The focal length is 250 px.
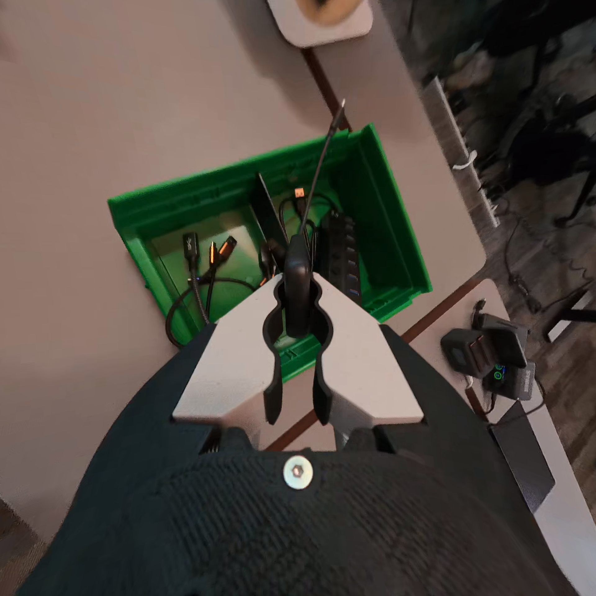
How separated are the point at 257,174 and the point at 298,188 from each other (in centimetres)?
9.6

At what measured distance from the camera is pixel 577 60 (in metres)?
1.722

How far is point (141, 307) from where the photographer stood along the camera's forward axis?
0.300 m

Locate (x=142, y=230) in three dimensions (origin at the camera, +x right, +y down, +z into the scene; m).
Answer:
(-0.167, -0.073, 0.269)

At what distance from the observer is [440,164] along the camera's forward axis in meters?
0.449

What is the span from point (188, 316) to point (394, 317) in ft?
1.040

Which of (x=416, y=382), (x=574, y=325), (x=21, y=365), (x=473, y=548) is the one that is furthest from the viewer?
(x=574, y=325)

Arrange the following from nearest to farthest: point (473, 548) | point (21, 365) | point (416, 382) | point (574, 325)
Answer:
point (473, 548)
point (416, 382)
point (21, 365)
point (574, 325)

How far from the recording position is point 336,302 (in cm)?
10.6

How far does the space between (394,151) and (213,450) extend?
0.489 metres

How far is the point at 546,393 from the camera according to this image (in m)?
1.711

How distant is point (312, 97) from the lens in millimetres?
369

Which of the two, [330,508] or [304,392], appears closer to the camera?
[330,508]

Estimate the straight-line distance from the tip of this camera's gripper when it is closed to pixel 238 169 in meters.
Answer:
0.153

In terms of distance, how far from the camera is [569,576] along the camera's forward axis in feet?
1.966

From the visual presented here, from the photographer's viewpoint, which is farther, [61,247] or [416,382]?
[61,247]

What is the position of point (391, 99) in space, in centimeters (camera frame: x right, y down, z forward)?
(15.5, -32.8, 41.3)

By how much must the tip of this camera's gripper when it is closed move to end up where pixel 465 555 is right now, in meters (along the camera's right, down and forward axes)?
(0.027, 0.056, -0.113)

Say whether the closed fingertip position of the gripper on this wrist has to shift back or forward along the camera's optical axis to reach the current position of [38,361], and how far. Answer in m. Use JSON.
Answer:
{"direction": "forward", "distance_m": 0.116}

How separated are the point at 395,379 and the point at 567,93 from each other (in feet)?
9.202

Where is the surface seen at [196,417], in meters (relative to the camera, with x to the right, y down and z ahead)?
(-0.026, 0.030, 0.064)

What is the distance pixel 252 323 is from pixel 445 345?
0.464 meters

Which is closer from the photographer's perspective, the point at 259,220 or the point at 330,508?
the point at 330,508

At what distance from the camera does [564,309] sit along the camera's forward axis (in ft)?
5.704

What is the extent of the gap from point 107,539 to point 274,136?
0.408m

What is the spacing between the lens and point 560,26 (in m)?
1.152

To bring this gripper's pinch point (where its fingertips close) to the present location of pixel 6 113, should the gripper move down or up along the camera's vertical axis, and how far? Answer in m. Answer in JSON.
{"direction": "up", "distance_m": 0.176}
